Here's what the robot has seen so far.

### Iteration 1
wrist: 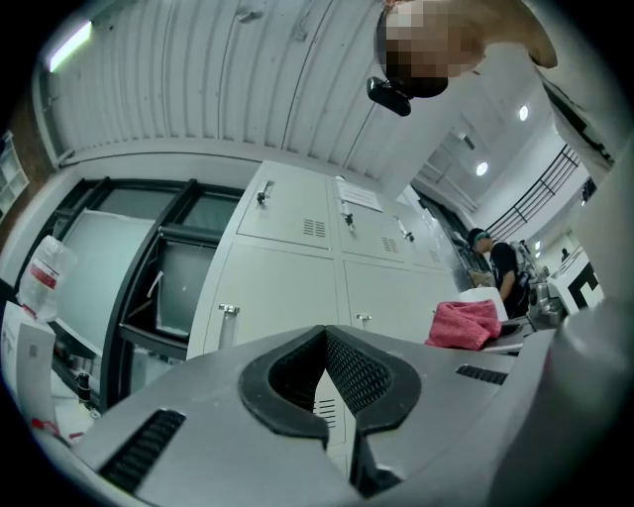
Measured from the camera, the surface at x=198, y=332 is 21 cm away.

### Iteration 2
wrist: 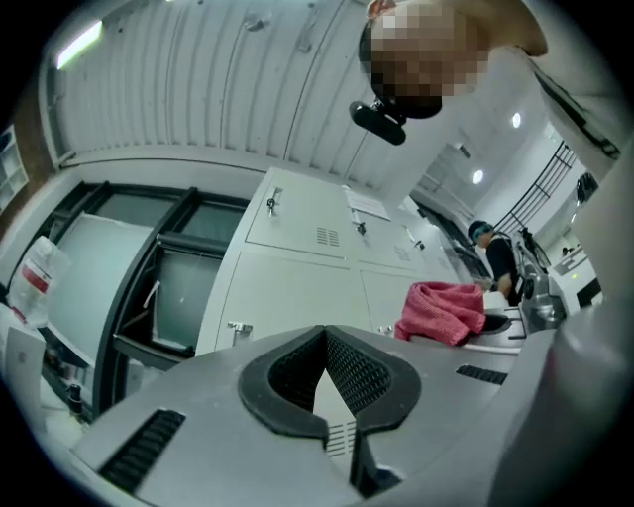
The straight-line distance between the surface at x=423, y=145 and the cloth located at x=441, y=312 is 181 cm.
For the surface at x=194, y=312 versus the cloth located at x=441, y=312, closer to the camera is the cloth located at x=441, y=312.
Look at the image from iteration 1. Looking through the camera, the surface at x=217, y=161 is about 120 cm away.
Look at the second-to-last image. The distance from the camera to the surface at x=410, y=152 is 123 cm.
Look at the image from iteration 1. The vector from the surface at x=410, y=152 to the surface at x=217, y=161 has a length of 196 cm.
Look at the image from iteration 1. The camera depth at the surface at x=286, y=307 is 30 cm.
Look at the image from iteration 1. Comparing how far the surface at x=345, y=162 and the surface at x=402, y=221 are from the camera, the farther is the surface at x=345, y=162.
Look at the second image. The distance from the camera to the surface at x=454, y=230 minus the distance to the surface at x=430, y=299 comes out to 391 cm.
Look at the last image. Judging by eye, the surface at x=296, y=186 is 55 cm from the camera.
